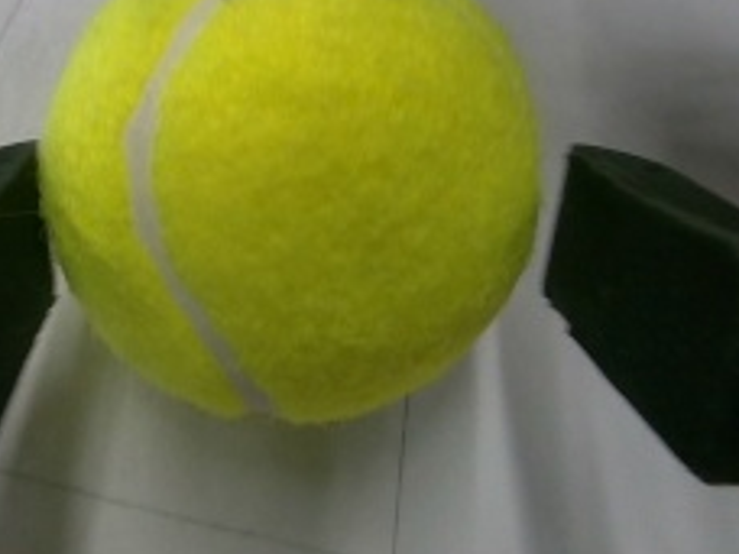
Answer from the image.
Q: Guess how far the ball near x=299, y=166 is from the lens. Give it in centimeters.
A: 7.0 centimeters.
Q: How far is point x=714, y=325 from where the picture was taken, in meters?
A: 0.080 meters.
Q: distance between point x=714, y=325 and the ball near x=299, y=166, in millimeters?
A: 46 millimeters.
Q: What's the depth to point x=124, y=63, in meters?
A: 0.070 meters.
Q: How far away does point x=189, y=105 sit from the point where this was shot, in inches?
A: 2.7 inches.
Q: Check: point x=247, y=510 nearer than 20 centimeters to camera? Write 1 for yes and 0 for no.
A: 1
